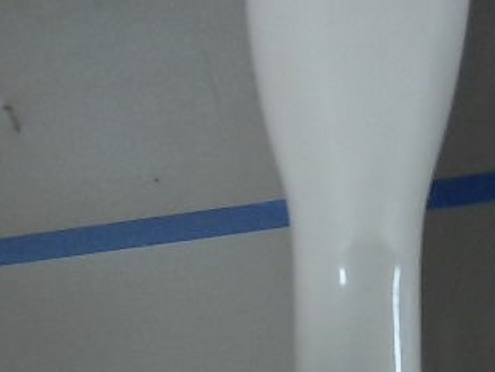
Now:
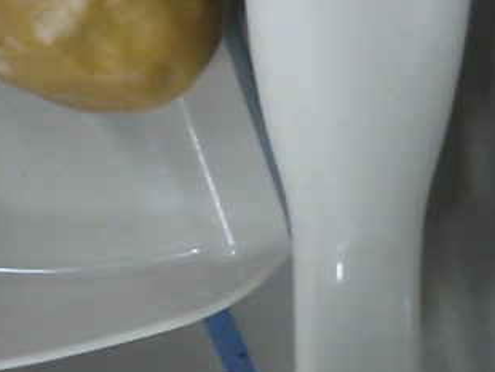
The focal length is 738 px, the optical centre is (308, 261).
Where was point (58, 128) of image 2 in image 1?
out of view
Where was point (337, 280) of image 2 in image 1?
moved
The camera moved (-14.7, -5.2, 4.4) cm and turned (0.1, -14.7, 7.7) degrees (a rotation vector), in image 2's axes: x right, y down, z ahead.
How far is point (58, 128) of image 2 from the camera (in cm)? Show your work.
Same point in image 1: out of view, so can't triangulate
Depth ≈ 21.4 cm
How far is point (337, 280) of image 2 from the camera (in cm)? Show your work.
Same point in image 1: it moved, so can't triangulate
Depth ≈ 13.4 cm
